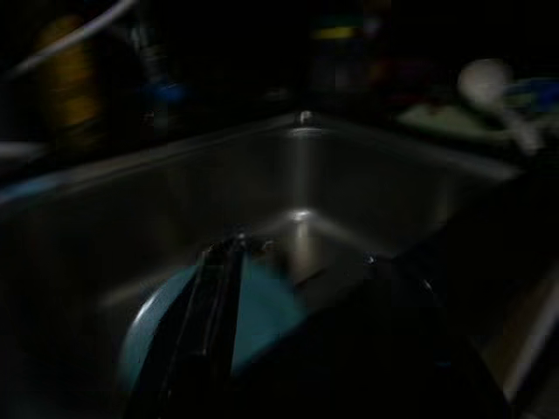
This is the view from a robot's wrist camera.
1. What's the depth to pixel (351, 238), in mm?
622mm
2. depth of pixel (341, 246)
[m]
0.620m
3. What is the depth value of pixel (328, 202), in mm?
646mm
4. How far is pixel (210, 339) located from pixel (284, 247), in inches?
22.1in
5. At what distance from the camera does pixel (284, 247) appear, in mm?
630mm
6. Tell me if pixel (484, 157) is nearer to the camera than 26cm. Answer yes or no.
No
